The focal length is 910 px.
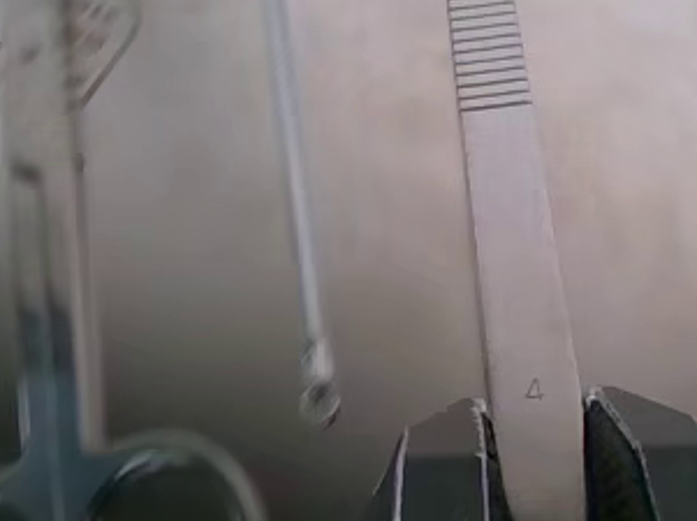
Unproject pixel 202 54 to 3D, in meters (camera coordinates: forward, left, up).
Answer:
(0.154, 0.023, 0.033)

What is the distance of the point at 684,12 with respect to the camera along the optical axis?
0.139m

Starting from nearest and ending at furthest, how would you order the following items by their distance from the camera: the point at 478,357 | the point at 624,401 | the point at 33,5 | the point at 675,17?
the point at 624,401 < the point at 478,357 < the point at 675,17 < the point at 33,5

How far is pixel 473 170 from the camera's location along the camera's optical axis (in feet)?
0.372

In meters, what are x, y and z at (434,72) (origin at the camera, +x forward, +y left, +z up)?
(0.142, -0.013, 0.028)

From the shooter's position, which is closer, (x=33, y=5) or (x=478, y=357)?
(x=478, y=357)

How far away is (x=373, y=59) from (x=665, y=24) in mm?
45

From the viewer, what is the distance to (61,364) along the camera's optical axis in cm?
12.5

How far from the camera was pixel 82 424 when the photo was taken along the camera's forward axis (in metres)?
0.119

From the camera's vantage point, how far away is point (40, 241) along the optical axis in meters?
0.139

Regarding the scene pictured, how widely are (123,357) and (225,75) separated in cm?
5.1

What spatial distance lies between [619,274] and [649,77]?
0.034 meters

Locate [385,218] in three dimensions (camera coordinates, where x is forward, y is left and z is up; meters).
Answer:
(0.129, -0.005, 0.006)

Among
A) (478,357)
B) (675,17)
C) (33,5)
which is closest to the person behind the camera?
(478,357)

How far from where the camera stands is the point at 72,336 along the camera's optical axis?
12.7 cm

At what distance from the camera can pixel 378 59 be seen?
14.6cm

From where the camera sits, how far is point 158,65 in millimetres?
155

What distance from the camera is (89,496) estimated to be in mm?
114

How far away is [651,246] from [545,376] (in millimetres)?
34

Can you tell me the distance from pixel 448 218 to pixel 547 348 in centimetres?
3.3

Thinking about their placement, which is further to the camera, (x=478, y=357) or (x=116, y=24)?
(x=116, y=24)

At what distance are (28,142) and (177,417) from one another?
6.0 cm
